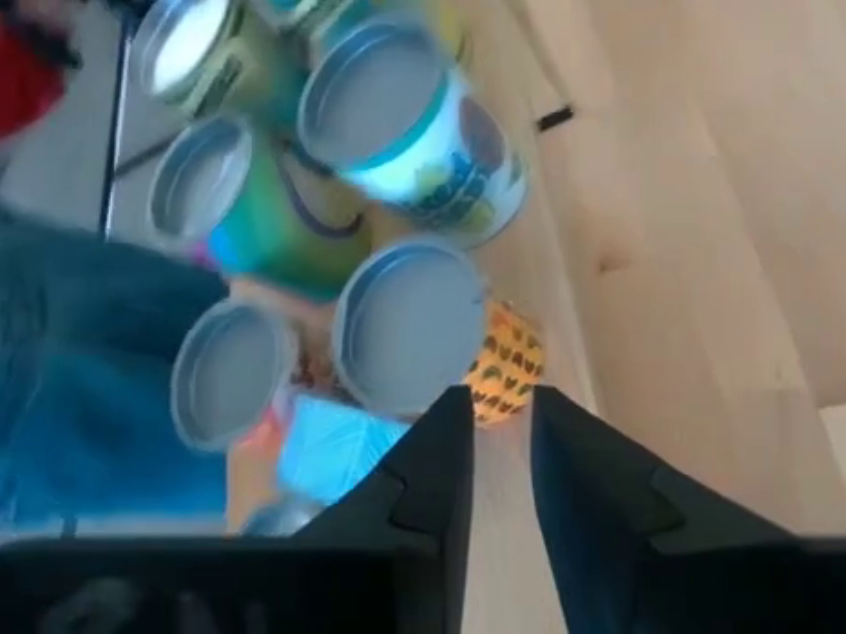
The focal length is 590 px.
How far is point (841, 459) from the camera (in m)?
0.31
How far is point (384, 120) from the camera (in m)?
0.21
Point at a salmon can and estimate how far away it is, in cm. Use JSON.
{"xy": [211, 60], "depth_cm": 25.7}
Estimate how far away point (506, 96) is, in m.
0.29
